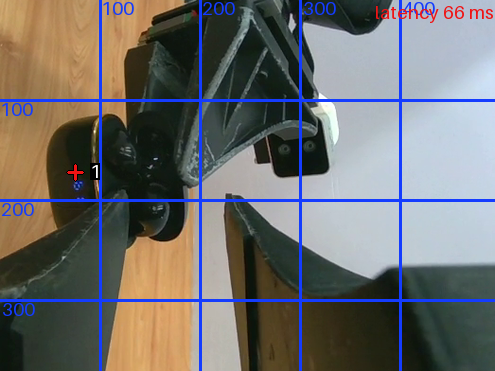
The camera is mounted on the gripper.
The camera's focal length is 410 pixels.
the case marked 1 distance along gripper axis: 8 millimetres.
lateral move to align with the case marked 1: 37 millimetres to the left.
